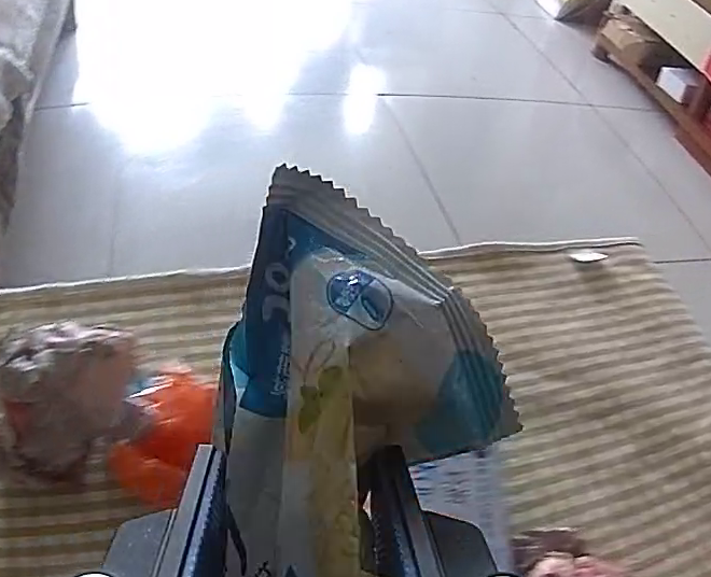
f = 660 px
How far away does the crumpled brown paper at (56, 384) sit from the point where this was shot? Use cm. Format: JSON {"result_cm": 25.0}
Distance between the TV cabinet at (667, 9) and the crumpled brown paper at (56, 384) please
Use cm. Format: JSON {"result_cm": 179.2}
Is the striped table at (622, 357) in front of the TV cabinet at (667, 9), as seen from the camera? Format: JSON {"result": true}
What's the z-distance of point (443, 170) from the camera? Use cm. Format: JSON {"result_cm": 131.6}
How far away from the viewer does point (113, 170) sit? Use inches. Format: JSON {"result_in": 46.3}
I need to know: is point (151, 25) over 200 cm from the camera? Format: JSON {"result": false}
